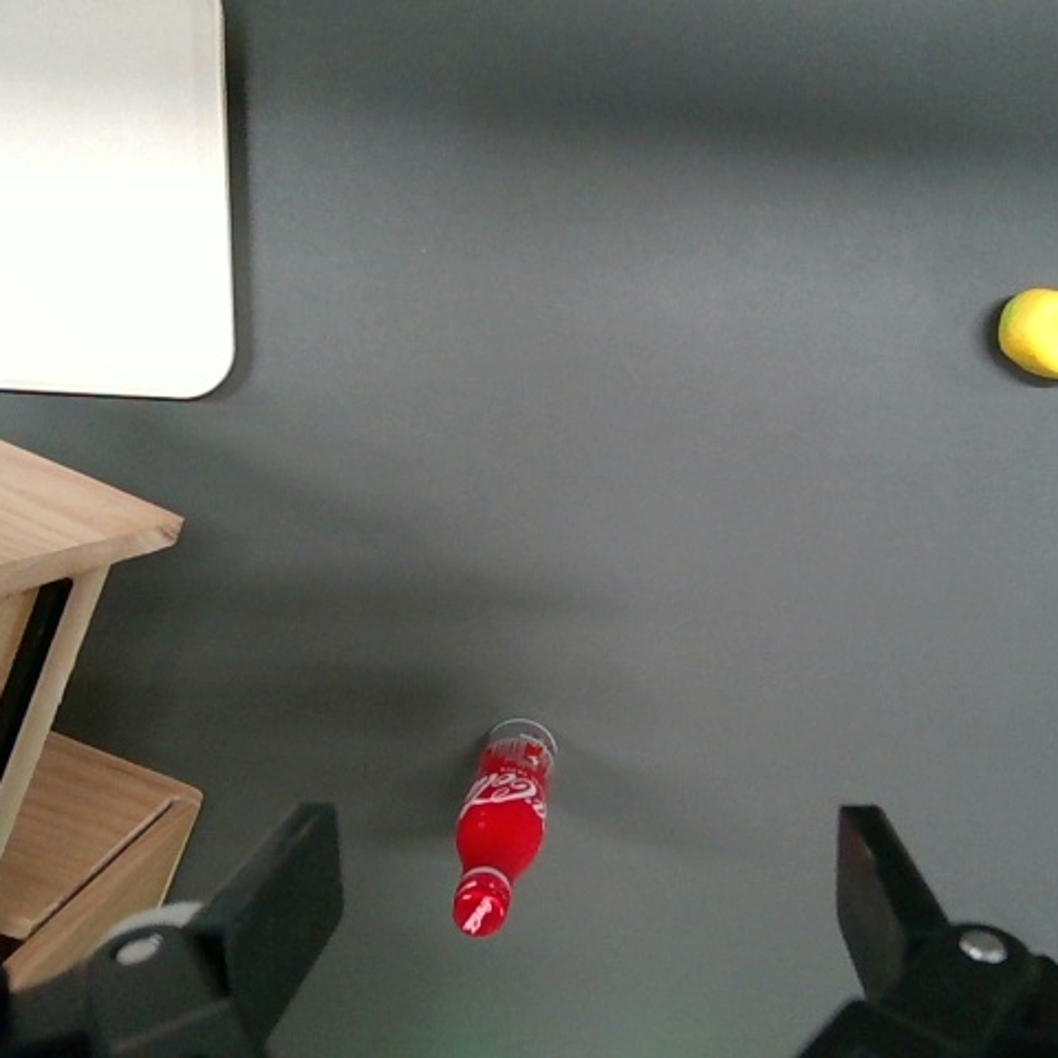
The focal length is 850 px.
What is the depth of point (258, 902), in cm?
11.1
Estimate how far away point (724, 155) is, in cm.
54.4
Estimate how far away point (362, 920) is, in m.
0.638
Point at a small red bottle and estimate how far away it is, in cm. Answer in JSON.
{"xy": [503, 834], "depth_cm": 48.5}
